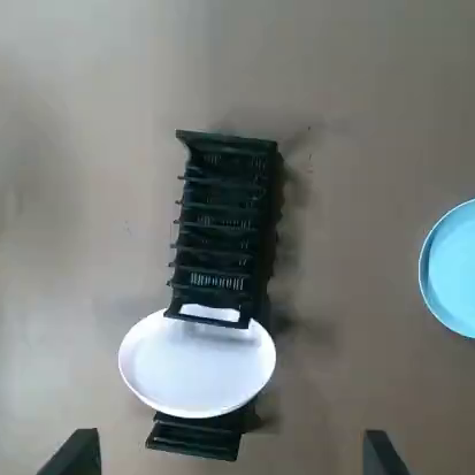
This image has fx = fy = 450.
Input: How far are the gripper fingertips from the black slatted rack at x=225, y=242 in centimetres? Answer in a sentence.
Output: Distance from the claw tips to the black slatted rack at x=225, y=242 is estimated at 42.5 centimetres.
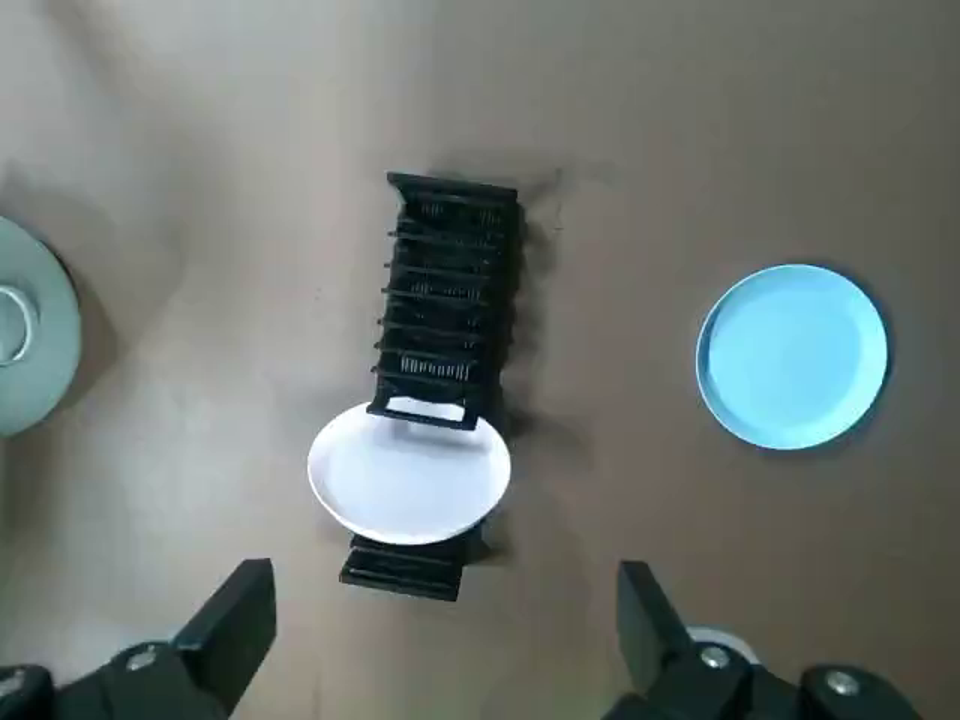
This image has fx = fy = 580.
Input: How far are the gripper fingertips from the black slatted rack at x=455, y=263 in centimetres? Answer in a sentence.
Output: Distance from the claw tips to the black slatted rack at x=455, y=263 is estimated at 44.1 centimetres.
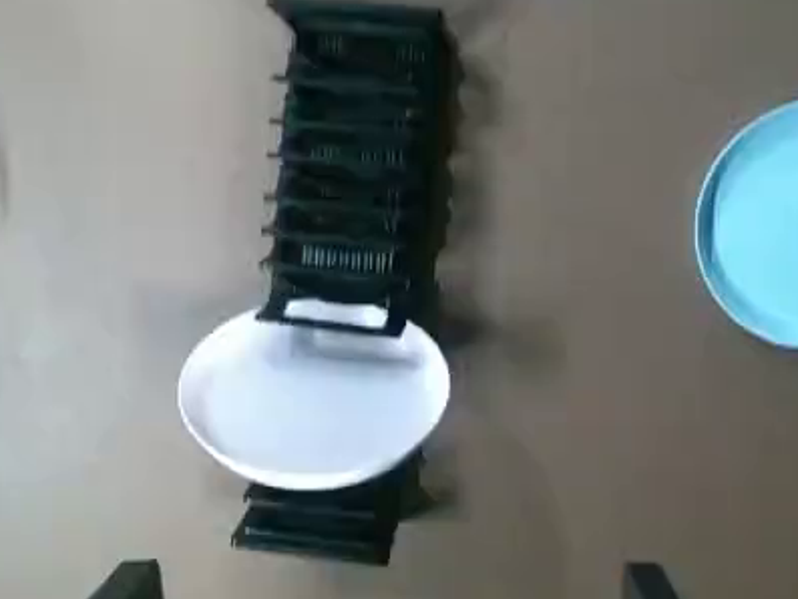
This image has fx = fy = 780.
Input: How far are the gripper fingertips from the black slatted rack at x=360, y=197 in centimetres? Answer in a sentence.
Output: Distance from the claw tips to the black slatted rack at x=360, y=197 is estimated at 43.7 centimetres.
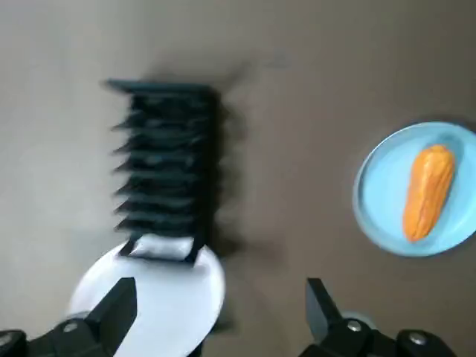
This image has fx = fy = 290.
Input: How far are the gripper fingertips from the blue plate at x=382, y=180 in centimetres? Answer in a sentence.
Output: Distance from the claw tips to the blue plate at x=382, y=180 is estimated at 33.1 centimetres.
